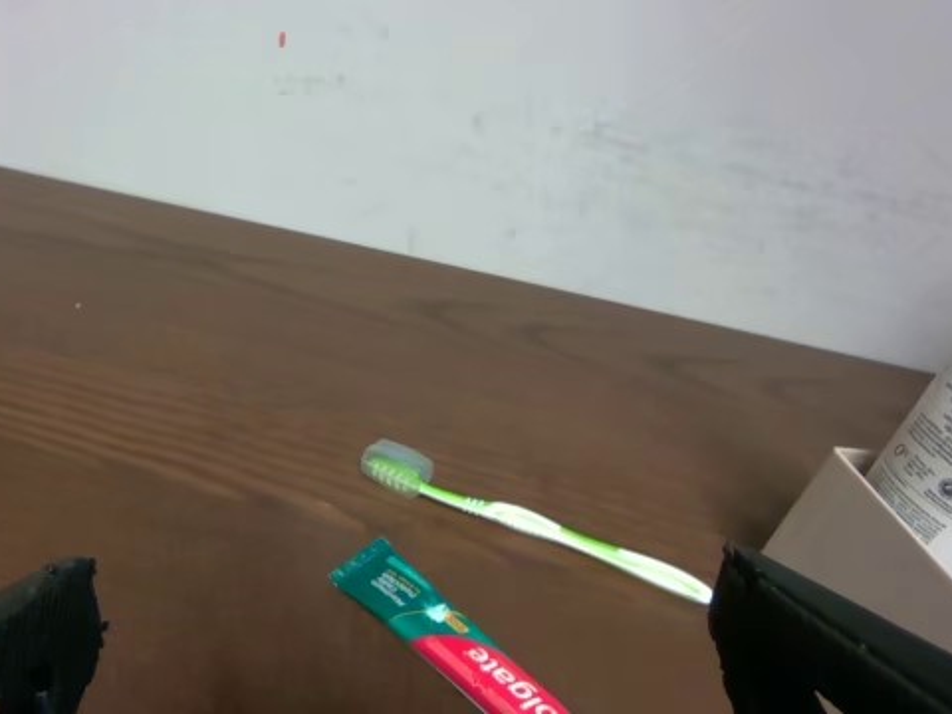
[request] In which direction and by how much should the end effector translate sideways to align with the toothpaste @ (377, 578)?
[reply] About 0.6 centimeters left.
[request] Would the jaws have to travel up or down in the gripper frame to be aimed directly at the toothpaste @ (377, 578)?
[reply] The gripper should go down.
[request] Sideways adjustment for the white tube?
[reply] Close to 21.2 centimeters right.
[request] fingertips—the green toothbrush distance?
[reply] Estimated at 26.1 centimeters.
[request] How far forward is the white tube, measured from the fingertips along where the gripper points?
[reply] 12.9 centimeters from the fingertips.
